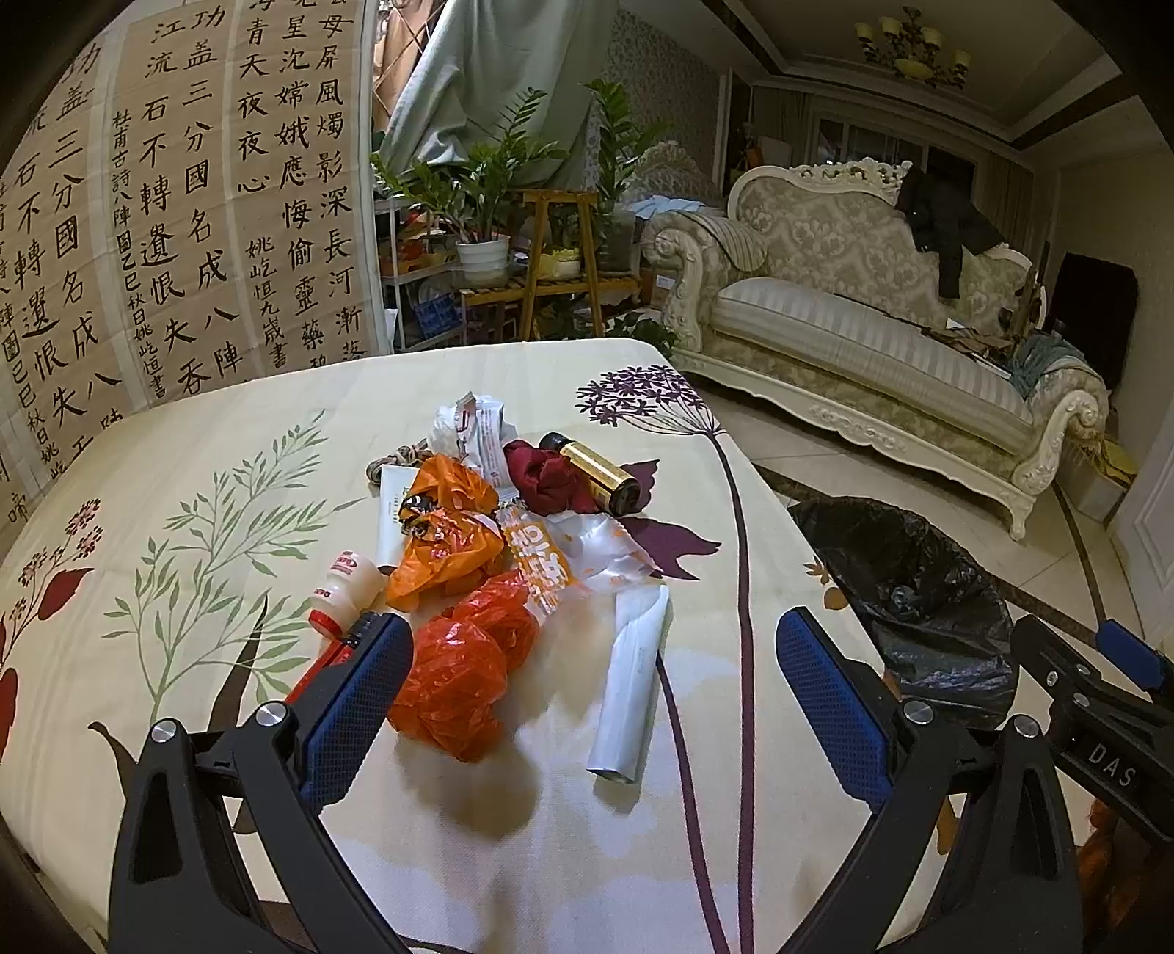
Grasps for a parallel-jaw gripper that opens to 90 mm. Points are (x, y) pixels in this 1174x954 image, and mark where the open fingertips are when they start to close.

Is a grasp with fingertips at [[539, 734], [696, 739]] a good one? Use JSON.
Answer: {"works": true}

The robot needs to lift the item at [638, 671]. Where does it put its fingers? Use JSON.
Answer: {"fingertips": [[580, 666], [679, 685]]}

